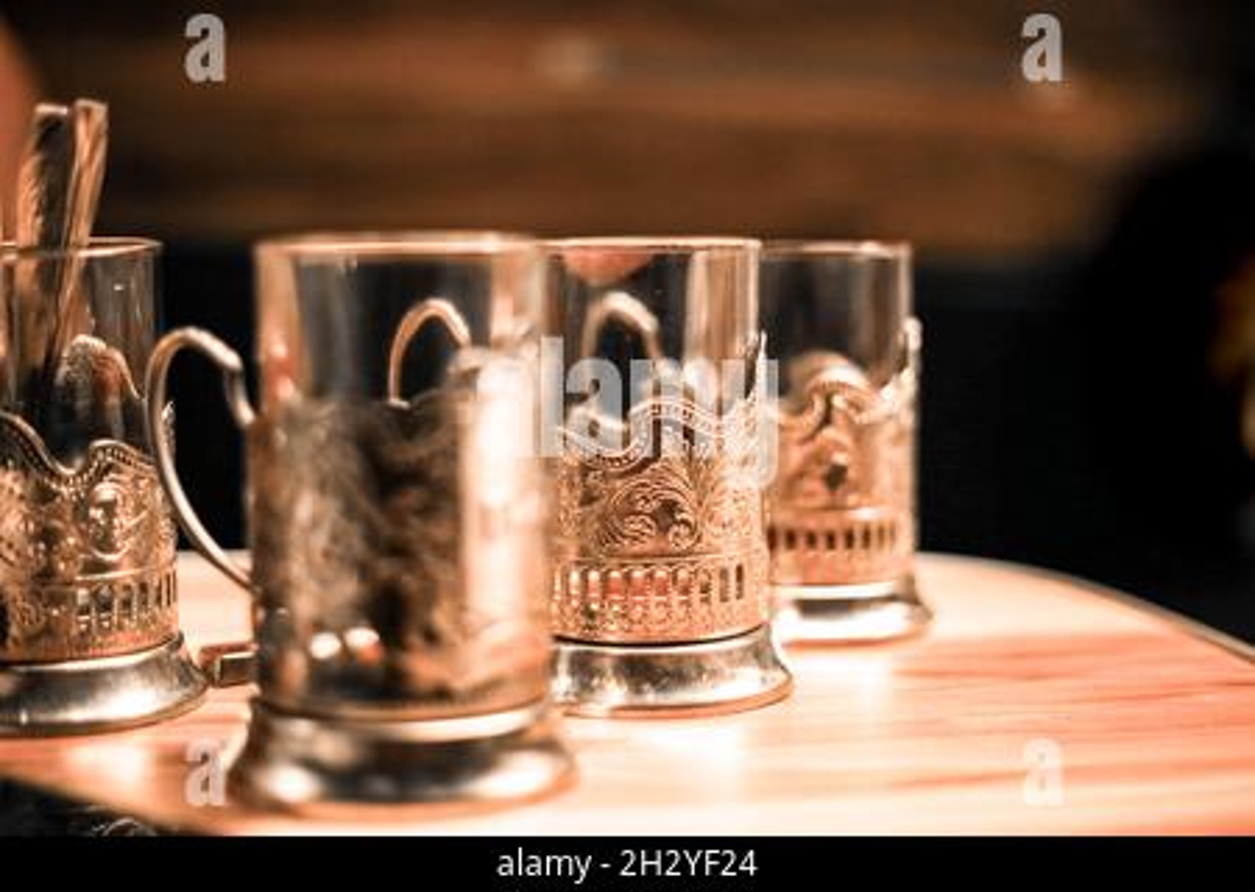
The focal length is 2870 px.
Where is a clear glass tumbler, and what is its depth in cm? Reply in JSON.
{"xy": [389, 519], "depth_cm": 63.5}
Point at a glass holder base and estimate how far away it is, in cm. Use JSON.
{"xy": [400, 762], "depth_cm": 64.2}
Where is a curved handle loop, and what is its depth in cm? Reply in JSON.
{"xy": [163, 439], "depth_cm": 69.1}
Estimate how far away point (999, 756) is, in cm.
69.3
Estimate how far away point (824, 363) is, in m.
0.855
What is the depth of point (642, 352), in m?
0.726
